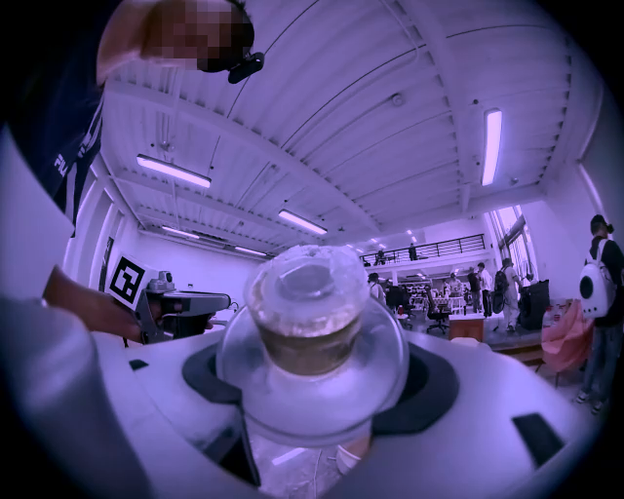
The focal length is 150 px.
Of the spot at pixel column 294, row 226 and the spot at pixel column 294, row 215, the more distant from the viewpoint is the spot at pixel column 294, row 226.
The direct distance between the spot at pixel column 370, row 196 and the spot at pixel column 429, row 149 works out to one hundred twenty-four centimetres.
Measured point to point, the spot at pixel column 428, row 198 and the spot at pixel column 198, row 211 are five hundred thirteen centimetres apart.
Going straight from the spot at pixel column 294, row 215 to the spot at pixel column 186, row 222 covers three hundred fifty-seven centimetres.
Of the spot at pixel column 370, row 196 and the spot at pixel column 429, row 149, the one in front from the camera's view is the spot at pixel column 429, row 149.
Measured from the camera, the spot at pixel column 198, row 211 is three hundred eight centimetres away.
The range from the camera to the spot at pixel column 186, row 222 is three hundred fifty-four centimetres.
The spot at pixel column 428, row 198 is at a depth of two hundred twenty-six centimetres.
